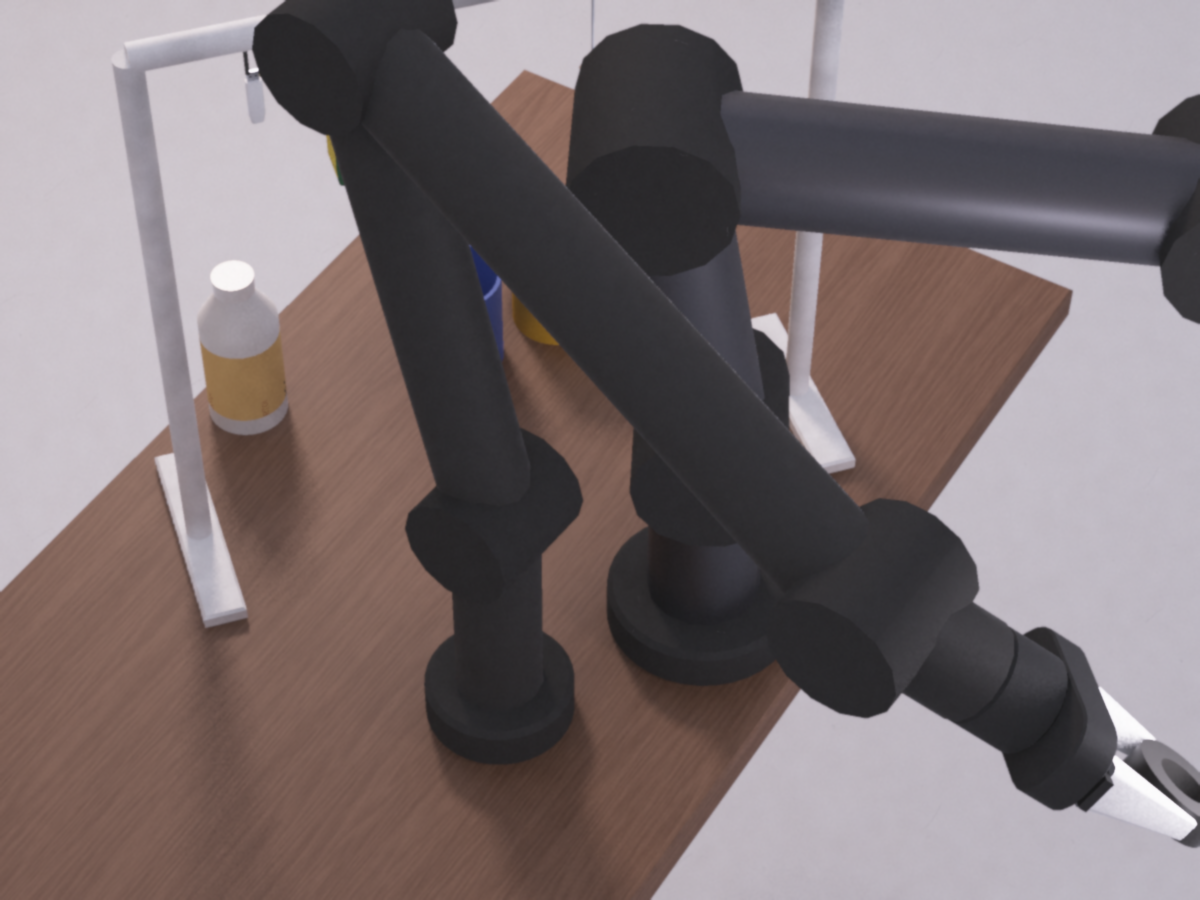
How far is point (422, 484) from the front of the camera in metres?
1.947

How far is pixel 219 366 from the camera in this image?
1931 millimetres

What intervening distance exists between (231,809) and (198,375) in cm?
130.8

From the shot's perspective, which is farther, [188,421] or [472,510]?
[188,421]

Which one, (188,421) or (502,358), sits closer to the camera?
(188,421)

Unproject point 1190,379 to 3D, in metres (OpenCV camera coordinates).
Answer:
(0.660, -0.079, 3.013)

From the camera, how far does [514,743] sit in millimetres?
1758

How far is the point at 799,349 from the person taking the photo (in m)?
1.958

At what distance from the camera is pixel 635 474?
5.528 ft

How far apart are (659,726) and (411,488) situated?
0.276m

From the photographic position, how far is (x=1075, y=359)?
119.39 inches

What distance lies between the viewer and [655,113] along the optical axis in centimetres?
150.7

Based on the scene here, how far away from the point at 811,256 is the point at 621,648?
12.08 inches

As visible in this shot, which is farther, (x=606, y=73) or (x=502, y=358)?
(x=502, y=358)

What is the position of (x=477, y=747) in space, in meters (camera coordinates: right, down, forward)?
(-0.080, 0.195, 1.762)

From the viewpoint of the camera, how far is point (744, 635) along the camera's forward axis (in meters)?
1.809

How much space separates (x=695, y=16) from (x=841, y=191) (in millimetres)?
1952
